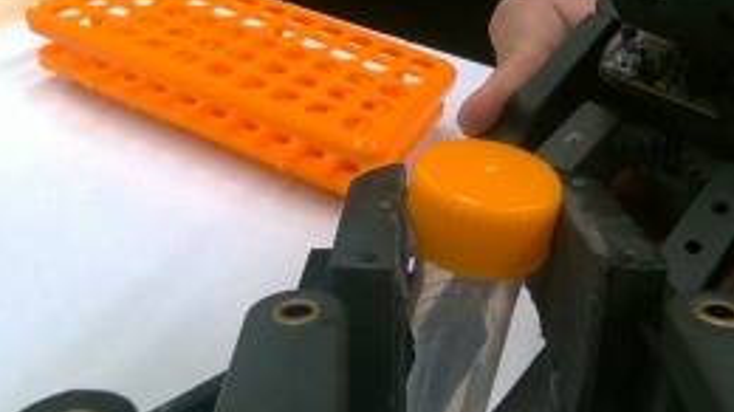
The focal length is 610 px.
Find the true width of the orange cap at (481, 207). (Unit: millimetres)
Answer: 23 millimetres
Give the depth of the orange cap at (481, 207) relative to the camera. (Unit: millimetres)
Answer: 91 millimetres
